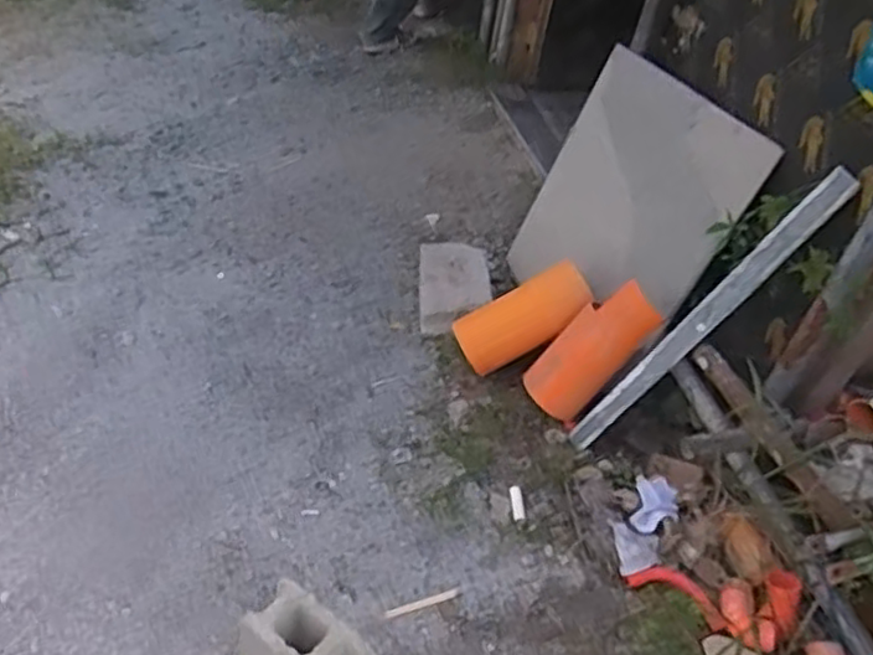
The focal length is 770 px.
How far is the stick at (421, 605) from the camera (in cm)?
162.0
